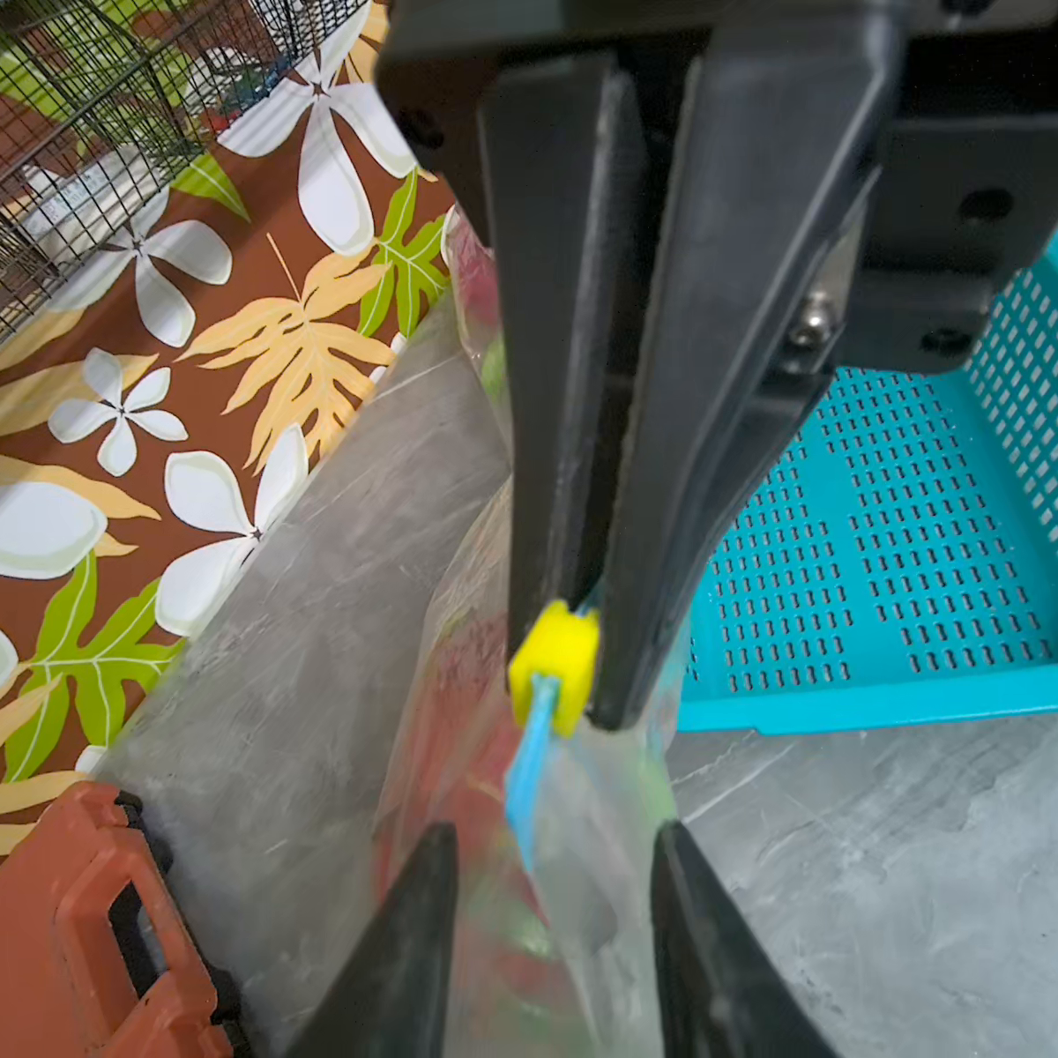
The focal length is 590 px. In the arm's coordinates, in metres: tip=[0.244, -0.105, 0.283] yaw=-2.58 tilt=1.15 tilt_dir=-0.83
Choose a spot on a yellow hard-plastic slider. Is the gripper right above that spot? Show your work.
Yellow hard-plastic slider: pixel (555, 664)
Spot straight below the gripper: (749, 955)
Gap right in the image ~ 0.014 m (measured in the arm's xy plane; from this camera angle, the point appears left of the landing spot)
Gap up in the image ~ 0.015 m
Image right, in the arm's axes = (cos(yaw), sin(yaw)) = (cos(-2.58), sin(-2.58)) = (-0.846, -0.533)
Image up, in the arm's axes = (-sin(yaw), cos(yaw)) = (0.533, -0.846)
Move = gap right * image right + gap up * image up = 0.014 * (-0.846, -0.533) + 0.015 * (0.533, -0.846) = (-0.004, -0.020) m
New position = tip + move = (0.244, -0.105) + (-0.004, -0.020) = (0.240, -0.125) m
Length of the move = sqrt((-0.004)**2 + (-0.020)**2) = 0.02040 m
Lined up (within 0.02 m)? 0.02040 >= 0.02, so no
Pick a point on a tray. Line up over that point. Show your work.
Tray: pixel (991, 512)
Spot straight below the gripper: (749, 955)
Gap right in the image ~ 0.186 m
Gap up in the image ~ 0.207 m
Image right, in the arm's axes = (cos(yaw), sin(yaw)) = (cos(-2.58), sin(-2.58)) = (-0.846, -0.533)
Image up, in the arm's axes = (-sin(yaw), cos(yaw)) = (0.533, -0.846)
Move = gap right * image right + gap up * image up = 0.186 * (-0.846, -0.533) + 0.207 * (0.533, -0.846) = (-0.047, -0.274) m
New position = tip + move = (0.244, -0.105) + (-0.047, -0.274) = (0.197, -0.379) m
Length of the move = sqrt((-0.047)**2 + (-0.274)**2) = 0.278 m
Lined up before moving (within 0.02 m)? 0.278 >= 0.02, so no
